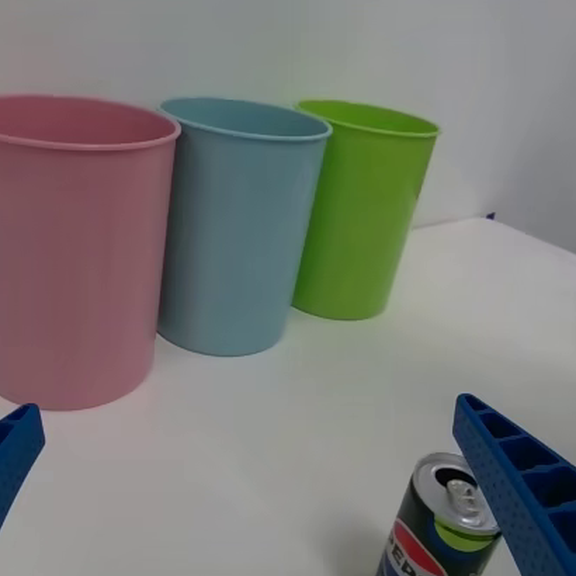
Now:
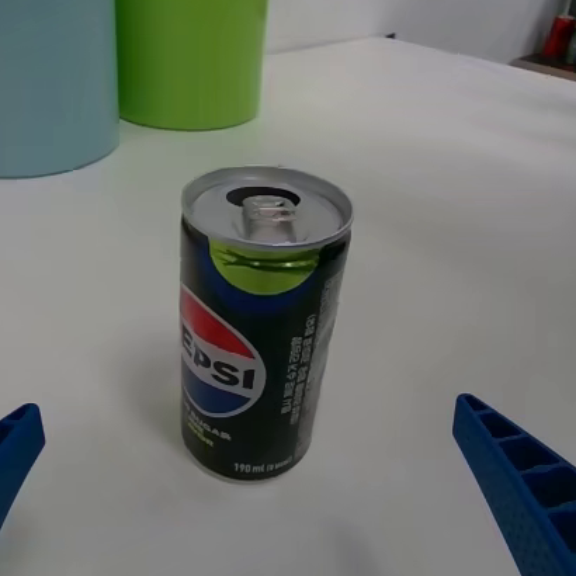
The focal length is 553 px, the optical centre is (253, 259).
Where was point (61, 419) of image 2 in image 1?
out of view
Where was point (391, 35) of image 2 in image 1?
[491, 216]
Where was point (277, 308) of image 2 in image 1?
[466, 557]
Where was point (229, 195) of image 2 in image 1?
[437, 474]
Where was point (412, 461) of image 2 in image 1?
out of view
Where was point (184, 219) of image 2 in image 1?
[416, 494]
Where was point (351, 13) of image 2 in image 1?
[460, 200]
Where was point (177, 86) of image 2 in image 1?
[334, 288]
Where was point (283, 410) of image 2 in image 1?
out of view
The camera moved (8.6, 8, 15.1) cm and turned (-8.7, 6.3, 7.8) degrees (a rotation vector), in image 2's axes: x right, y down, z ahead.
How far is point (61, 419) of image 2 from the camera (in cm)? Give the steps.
In image 1: out of view, so can't triangulate
Depth by eye ≈ 22.1 cm
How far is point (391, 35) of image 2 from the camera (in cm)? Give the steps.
In image 1: (491, 216)
Lens distortion: small
Corrected for the turn = (491, 216) rotated by (8.7, -6.3, -7.8) degrees = (414, 106)
Shift in y = 106 - 35 = 71 px
Pixels from centre = 106 - 259 = -153 px
Depth = (focal length × move down - pixels from centre × move ahead) / shift = (553 × 8 - (-153) × 15.1) / 71 = (4424 - (-2310.3)) / 71 = 6734.3 / 71 = 94.8 cm
